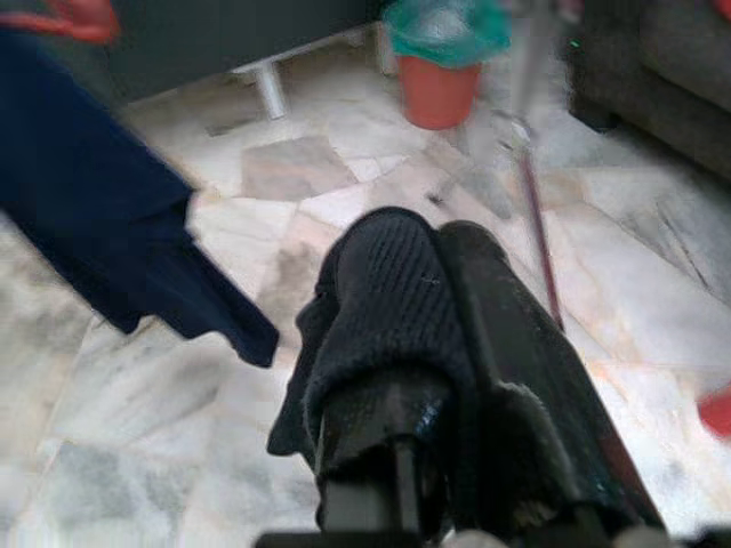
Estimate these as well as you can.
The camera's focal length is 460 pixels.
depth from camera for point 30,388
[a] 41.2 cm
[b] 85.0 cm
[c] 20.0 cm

b

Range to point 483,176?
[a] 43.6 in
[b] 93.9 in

a

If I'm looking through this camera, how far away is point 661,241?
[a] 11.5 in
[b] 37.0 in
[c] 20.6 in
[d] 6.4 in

b

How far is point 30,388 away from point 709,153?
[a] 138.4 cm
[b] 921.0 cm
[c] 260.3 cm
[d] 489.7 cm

a

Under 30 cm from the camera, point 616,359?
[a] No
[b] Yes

a

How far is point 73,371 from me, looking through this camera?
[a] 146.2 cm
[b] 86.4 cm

b

